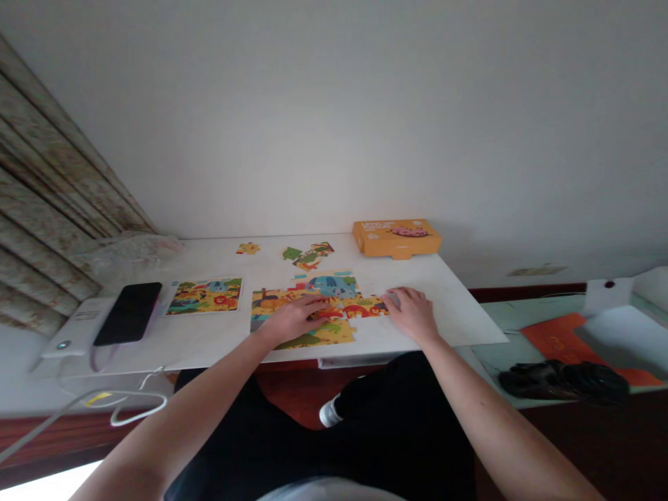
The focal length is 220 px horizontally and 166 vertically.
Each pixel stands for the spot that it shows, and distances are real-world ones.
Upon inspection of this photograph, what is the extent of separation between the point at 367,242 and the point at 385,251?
62mm

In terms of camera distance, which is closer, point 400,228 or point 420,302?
point 420,302

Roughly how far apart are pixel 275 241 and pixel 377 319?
0.409 meters

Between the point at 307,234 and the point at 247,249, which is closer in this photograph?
the point at 247,249

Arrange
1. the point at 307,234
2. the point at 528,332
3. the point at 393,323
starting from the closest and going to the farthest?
the point at 393,323 → the point at 307,234 → the point at 528,332

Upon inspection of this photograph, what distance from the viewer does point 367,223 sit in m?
0.693

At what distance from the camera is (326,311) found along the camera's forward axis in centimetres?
47.0

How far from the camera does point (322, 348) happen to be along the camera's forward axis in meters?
0.424

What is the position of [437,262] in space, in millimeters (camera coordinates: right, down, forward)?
(291, 45, 652)

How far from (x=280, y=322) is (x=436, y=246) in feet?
1.708

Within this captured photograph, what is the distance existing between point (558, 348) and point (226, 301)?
94.8cm

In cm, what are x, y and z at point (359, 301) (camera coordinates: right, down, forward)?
(5.8, 15.8, 51.5)

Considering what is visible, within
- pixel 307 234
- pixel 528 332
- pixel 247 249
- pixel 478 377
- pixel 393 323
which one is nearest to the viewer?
pixel 478 377

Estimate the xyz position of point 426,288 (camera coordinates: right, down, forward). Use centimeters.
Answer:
(22.5, 12.6, 56.1)

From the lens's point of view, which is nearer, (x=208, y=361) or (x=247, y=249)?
(x=208, y=361)

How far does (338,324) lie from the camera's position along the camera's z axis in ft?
1.515

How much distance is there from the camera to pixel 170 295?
0.483 metres

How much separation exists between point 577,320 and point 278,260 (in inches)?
33.57

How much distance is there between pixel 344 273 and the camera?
57.9 centimetres

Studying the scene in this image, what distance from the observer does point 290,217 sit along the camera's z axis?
0.727 m

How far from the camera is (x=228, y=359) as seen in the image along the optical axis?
32.7 cm

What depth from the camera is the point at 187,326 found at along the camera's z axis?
1.396ft

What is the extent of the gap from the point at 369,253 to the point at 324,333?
304 mm
